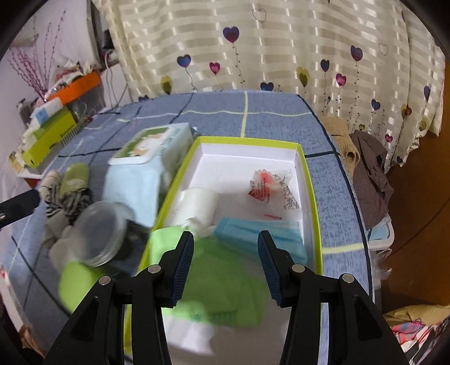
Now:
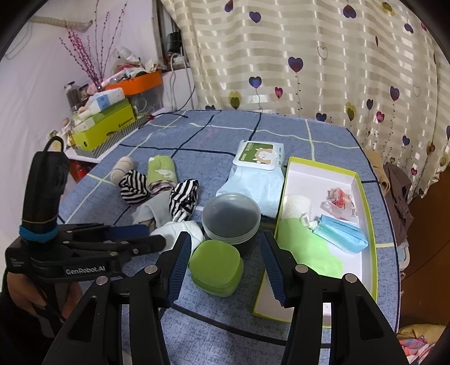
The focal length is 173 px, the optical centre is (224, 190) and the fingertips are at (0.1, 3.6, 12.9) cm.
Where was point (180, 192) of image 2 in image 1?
[69, 205]
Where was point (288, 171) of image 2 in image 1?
[193, 157]
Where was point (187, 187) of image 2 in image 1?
[75, 199]
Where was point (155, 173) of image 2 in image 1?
[65, 185]
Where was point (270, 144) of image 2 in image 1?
[166, 127]
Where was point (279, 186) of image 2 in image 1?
[155, 184]
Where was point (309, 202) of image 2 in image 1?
[212, 198]
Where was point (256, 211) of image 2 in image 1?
[113, 225]
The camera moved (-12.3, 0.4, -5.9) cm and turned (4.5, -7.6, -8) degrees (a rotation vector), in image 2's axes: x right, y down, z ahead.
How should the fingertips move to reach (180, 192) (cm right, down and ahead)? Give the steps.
Match in image 1: (69, 205)
Lens distortion: too large to triangulate
Estimated depth ≈ 25.0 cm
Right of the camera ≈ -6.5 cm
Down from the camera ≈ 0.2 cm
Offset = (right, down, depth) - fingertips = (-6.5, 0.2, 25.0) - (0.1, 3.6, 12.9) = (-6.6, -3.4, 12.1) cm
If I closed now, would that point be between the fingertips? no
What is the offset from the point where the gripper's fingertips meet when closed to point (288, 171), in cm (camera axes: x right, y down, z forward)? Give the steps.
Match in image 1: (193, 157)
Lens distortion: small
Without the rotation = (193, 157) rotated by (-4.5, 7.6, 8) degrees = (220, 169)
Disparity in x = 220 - 288 = -68 px
Pixels from centre = 220 - 224 = -4 px
Depth = (focal length * move right - pixels from centre * move ahead) / disparity = (173 * (-12.3) - (-4) * (-5.9)) / (-68) = (-2127.9 - 23.6) / (-68) = -2151.5 / (-68) = 31.6 cm
Right of the camera ≈ 12.3 cm
Down from the camera ≈ -3.7 cm
Offset = (right, down, depth) - fingertips = (12.3, -3.7, 31.6) - (0.1, 3.6, 12.9) = (12.2, -7.3, 18.7) cm
If I closed now, would that point be between the fingertips? no
